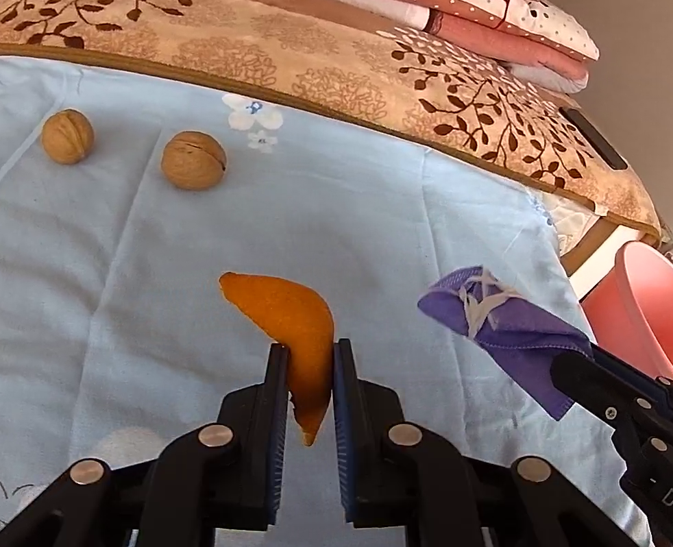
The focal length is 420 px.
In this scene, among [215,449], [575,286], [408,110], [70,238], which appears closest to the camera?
[215,449]

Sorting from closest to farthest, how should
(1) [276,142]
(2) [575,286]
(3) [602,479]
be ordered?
(3) [602,479]
(1) [276,142]
(2) [575,286]

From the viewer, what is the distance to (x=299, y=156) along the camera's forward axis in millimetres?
299

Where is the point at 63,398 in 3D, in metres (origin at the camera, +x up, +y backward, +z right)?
(-0.054, -0.143, -0.112)

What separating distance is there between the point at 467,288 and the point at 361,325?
0.069m

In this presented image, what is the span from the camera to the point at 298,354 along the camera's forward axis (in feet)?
0.386

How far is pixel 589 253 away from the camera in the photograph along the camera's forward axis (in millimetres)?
659

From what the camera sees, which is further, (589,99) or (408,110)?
(589,99)

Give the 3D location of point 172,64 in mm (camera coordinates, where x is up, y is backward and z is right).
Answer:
(203, -353, -159)

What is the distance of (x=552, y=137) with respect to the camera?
0.533m

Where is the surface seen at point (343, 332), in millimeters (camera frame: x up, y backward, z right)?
(-31, -223, 4)

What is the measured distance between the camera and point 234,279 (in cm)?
13.5

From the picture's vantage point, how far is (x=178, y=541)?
1.92 inches

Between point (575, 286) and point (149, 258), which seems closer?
point (149, 258)

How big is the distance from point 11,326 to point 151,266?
0.079m

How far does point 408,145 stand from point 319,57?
0.166 metres

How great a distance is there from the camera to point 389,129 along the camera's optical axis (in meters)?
0.438

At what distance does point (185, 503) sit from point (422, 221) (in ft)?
0.911

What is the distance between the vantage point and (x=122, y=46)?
33.1cm

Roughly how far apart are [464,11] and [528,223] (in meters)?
0.424

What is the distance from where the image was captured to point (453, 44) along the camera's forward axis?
0.622m

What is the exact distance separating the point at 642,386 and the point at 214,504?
169 millimetres

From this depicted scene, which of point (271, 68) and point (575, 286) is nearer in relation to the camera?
point (271, 68)
